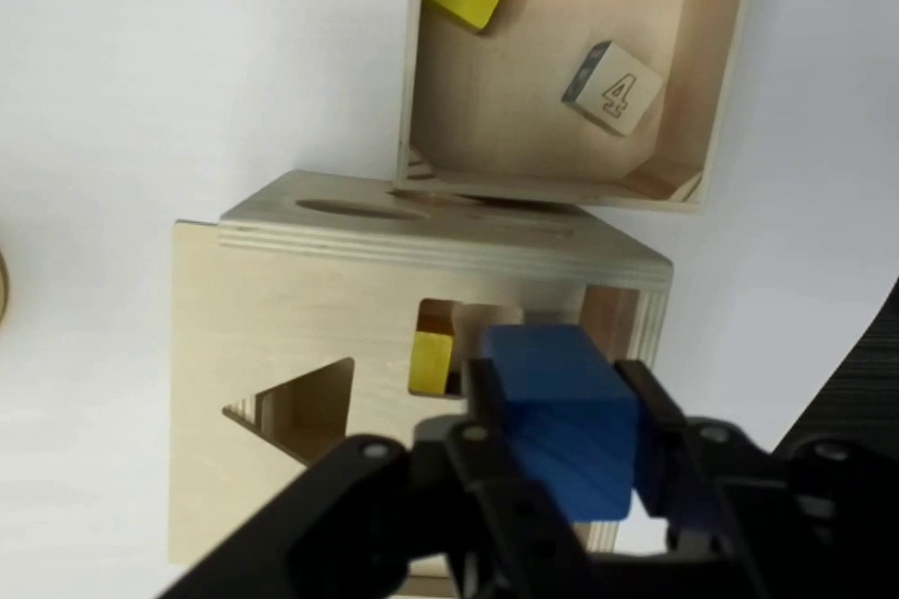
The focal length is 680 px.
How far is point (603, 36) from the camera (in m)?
0.318
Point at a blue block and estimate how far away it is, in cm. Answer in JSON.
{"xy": [565, 362], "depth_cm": 16.1}
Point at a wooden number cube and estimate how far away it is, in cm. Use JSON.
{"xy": [615, 88], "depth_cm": 30.1}
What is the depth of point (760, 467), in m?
0.118
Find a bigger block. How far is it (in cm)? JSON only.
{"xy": [566, 417], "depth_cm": 14.3}
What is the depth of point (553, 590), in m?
0.079
